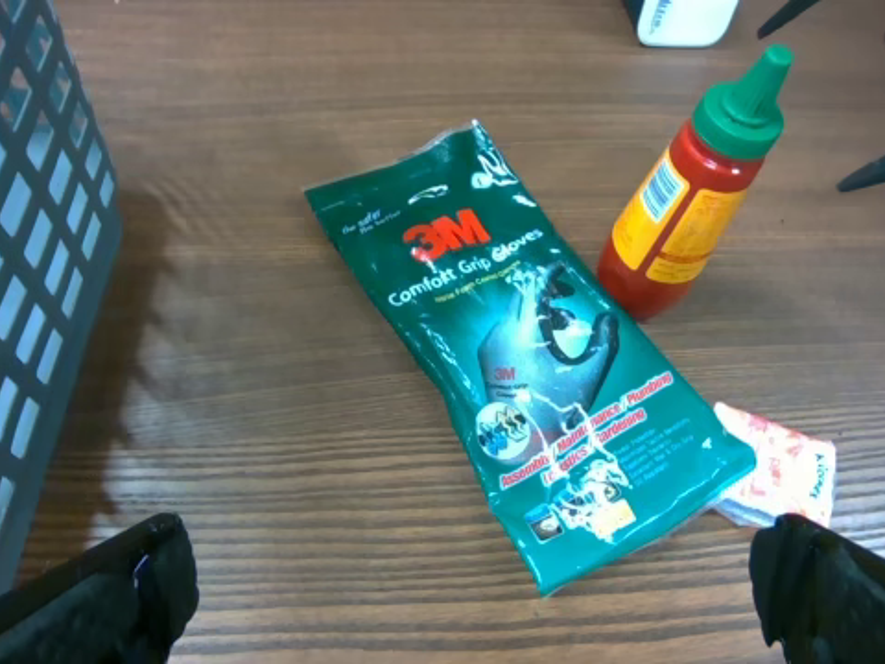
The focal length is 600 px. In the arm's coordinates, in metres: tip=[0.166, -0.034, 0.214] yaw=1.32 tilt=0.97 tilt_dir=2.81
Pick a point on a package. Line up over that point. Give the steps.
Package: pixel (601, 450)
Going straight down, the gripper lands at: (425, 627)
Gap right in the image: about 0.089 m
Gap up in the image: about 0.085 m
Image right, in the arm's axes = (cos(yaw), sin(yaw)) = (cos(1.32), sin(1.32)) = (0.248, 0.969)
Image up, in the arm's axes = (-sin(yaw), cos(yaw)) = (-0.969, 0.248)
Move = gap right * image right + gap up * image up = 0.089 * (0.248, 0.969) + 0.085 * (-0.969, 0.248) = (-0.060, 0.107) m
Target = tip + move = (0.166, -0.034) + (-0.060, 0.107) = (0.106, 0.073) m
Length of the move = sqrt((-0.060)^2 + 0.107^2) = 0.123 m
Lined up to begin with (within 0.02 m)? 0.123 >= 0.02, so no
